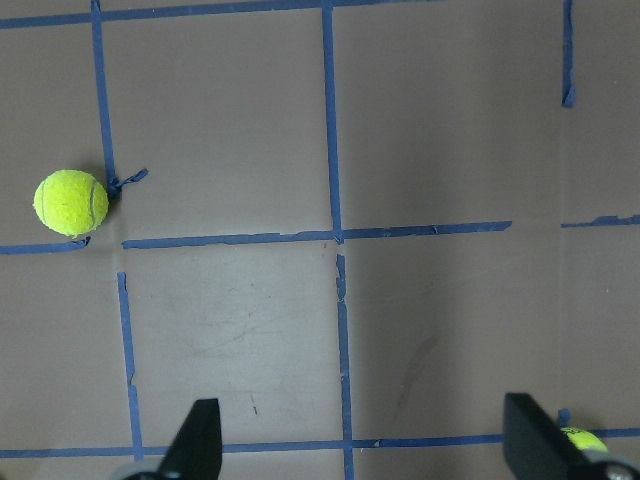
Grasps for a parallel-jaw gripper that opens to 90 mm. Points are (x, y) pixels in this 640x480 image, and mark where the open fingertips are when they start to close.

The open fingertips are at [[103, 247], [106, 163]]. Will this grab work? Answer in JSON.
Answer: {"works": false, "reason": "slips"}

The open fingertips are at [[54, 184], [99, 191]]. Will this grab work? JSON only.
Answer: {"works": false, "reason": "too_narrow"}

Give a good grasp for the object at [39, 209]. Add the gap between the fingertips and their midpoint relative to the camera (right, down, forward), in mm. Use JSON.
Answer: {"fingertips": [[70, 160], [80, 243]], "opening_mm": 85, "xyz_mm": [-254, -37, 471]}

